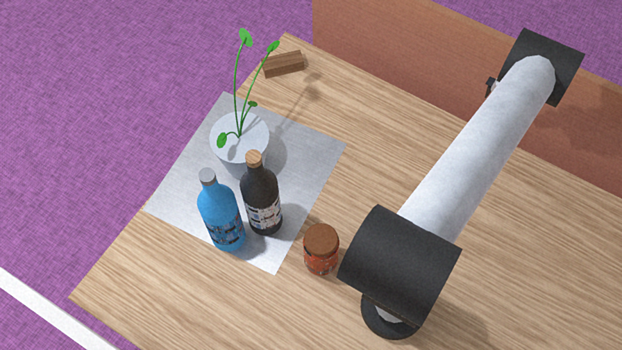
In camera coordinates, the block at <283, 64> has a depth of 1.54 m.
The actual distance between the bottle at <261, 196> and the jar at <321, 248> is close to 0.16 m.
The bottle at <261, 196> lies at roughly 1.20 m from the camera.
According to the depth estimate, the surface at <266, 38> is 2.44 m from the camera.
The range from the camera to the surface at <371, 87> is 1.55 m.
